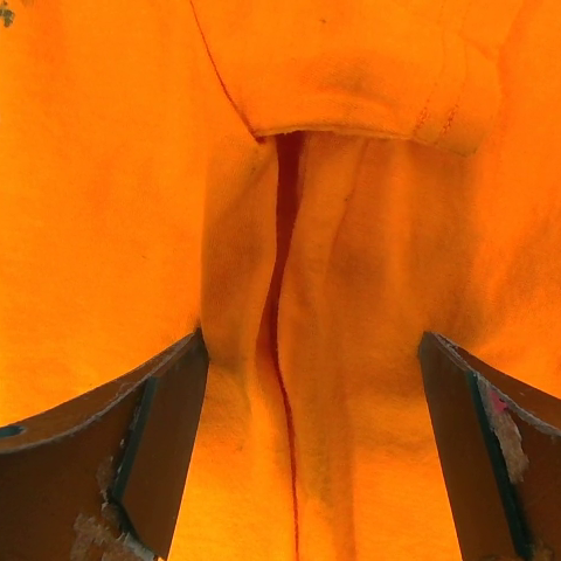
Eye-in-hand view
### Is the orange cloth at <457, 187> sitting left or right of the fingertips?
right

### How far forward of the tool tip is the orange cloth at <457, 187>, along the tool axis in millimeters?
28

